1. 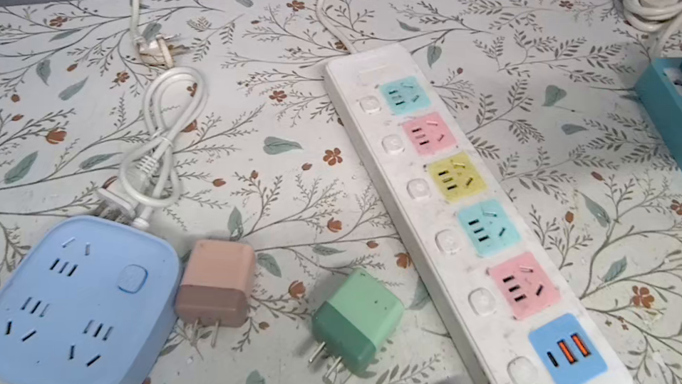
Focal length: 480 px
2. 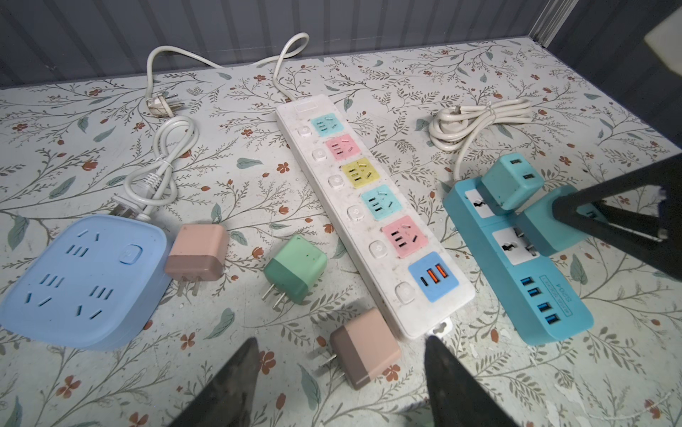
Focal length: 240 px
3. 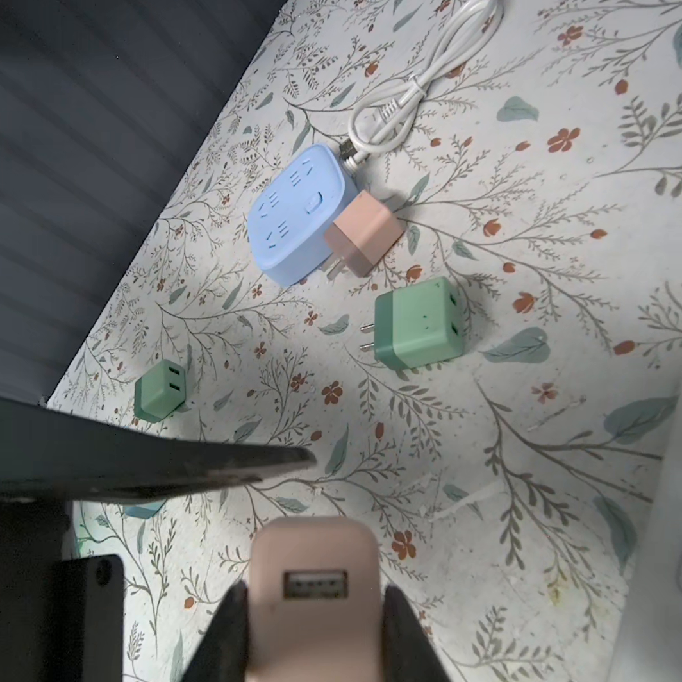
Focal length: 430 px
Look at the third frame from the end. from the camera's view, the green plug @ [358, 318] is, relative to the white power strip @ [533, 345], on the left.
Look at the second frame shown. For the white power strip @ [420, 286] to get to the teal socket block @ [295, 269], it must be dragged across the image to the left.
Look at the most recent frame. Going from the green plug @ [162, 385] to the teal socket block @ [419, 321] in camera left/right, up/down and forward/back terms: 19.7 cm to the right, 4.1 cm up and 15.5 cm back.
